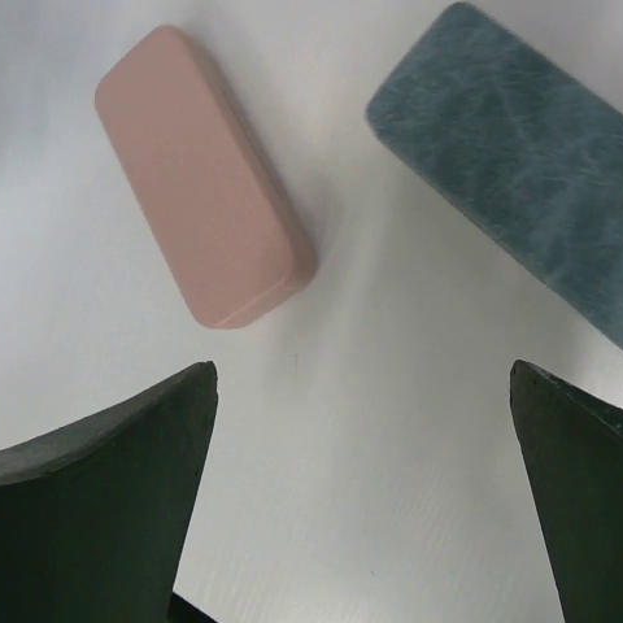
| the pink case seen at (234,243) overall length | 165 millimeters |
| depth reading for the pink case seen at (234,243) | 254 millimeters |
